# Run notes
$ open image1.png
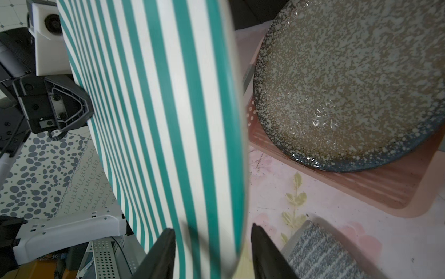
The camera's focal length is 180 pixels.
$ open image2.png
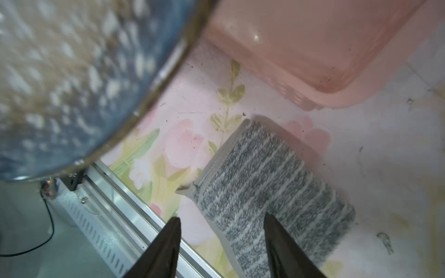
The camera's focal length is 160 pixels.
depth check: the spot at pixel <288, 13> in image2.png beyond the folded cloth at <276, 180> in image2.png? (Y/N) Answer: Y
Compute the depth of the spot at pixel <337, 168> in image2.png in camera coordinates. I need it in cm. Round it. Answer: Looks like 15 centimetres.
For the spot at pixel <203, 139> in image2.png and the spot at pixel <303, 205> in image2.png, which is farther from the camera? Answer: The spot at pixel <203, 139> in image2.png is more distant.
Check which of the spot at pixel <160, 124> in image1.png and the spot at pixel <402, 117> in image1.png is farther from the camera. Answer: Looks like the spot at pixel <402, 117> in image1.png.
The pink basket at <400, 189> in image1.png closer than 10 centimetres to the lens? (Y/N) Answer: N
